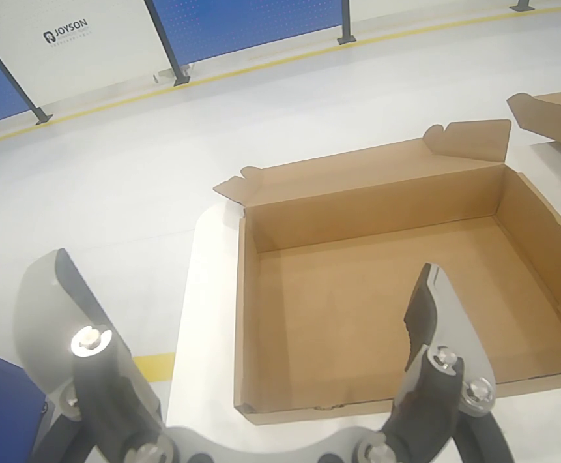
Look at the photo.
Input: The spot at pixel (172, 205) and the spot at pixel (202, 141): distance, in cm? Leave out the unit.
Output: 61.5
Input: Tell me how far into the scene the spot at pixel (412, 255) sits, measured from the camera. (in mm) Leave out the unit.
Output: 374
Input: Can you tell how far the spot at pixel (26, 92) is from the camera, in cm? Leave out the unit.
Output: 286.9
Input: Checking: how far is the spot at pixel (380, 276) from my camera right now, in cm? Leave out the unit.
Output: 36.3
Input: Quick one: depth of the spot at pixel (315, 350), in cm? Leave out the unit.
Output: 31.5
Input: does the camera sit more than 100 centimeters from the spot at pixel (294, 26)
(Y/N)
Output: Y
